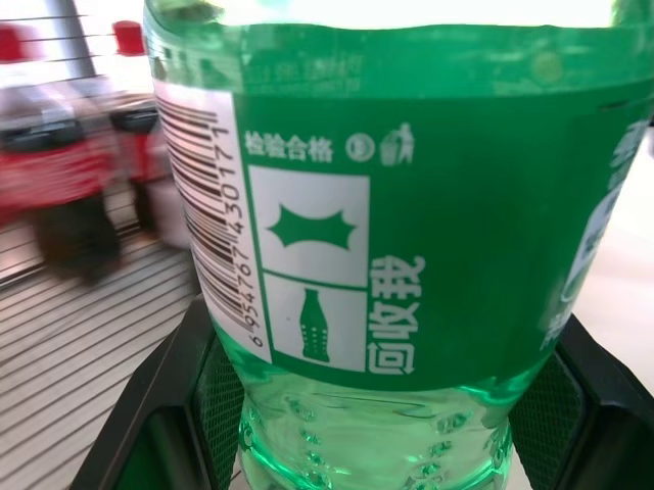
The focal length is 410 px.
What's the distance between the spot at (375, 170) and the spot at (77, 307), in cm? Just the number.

32.1

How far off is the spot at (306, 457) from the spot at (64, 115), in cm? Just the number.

26.4

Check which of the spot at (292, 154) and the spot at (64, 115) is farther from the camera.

spot at (64, 115)

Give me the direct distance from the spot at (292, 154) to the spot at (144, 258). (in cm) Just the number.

33.6

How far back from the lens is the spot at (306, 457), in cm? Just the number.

7.1

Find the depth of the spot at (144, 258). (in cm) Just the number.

34.5

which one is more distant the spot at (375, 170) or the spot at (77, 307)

spot at (77, 307)

